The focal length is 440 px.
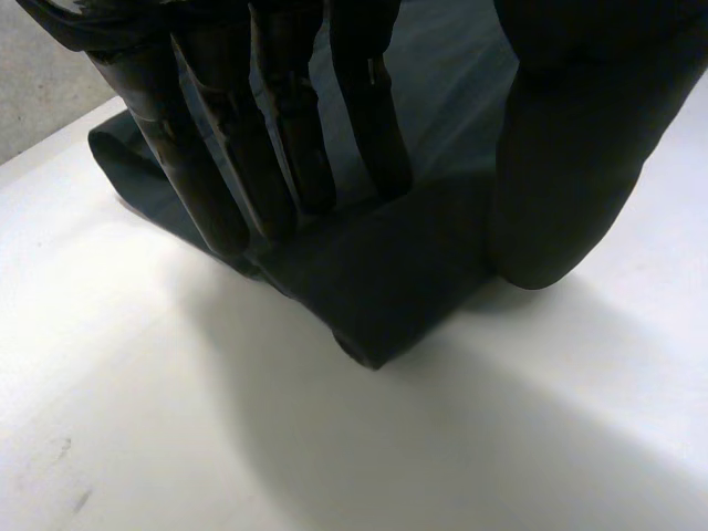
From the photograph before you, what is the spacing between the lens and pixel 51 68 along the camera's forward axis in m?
0.540

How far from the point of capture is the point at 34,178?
1.502ft

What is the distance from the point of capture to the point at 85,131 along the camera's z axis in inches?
20.42

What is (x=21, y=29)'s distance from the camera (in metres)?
0.512
